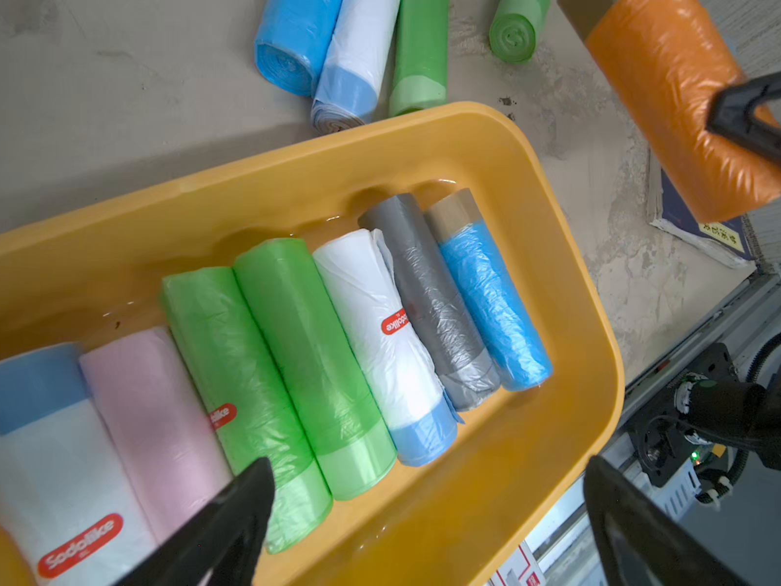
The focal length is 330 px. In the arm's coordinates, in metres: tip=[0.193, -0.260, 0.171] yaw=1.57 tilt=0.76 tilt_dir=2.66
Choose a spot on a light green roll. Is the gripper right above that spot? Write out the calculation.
Light green roll: at (418, 92)
Spot straight below the gripper: (354, 407)
Gap right in the image ≈ 0.042 m
Gap up in the image ≈ 0.216 m
Image right, in the arm's axes = (cos(yaw), sin(yaw)) = (cos(1.57), sin(1.57)) = (0.001, 1.000)
Image up, in the arm's axes = (-sin(yaw), cos(yaw)) = (-1.000, 0.001)
Move = gap right * image right + gap up * image up = 0.042 * (0.001, 1.000) + 0.216 * (-1.000, 0.001) = (-0.216, 0.042) m
Goal = tip + move = (0.193, -0.260) + (-0.216, 0.042) = (-0.023, -0.218) m
Length of the move = sqrt((-0.216)^2 + 0.042^2) = 0.220 m
Lined up (within 0.02 m)? 0.220 >= 0.02, so no
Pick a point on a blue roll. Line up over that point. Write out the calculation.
Blue roll: at (298, 23)
Spot straight below the gripper: (354, 407)
Gap right in the image ≈ -0.046 m
Gap up in the image ≈ 0.240 m
Image right, in the arm's axes = (cos(yaw), sin(yaw)) = (cos(1.57), sin(1.57)) = (0.001, 1.000)
Image up, in the arm's axes = (-sin(yaw), cos(yaw)) = (-1.000, 0.001)
Move = gap right * image right + gap up * image up = -0.046 * (0.001, 1.000) + 0.240 * (-1.000, 0.001) = (-0.240, -0.046) m
Goal = tip + move = (0.193, -0.260) + (-0.240, -0.046) = (-0.047, -0.306) m
Length of the move = sqrt((-0.240)^2 + (-0.046)^2) = 0.244 m
Already lined up (within 0.02 m)? 0.244 >= 0.02, so no
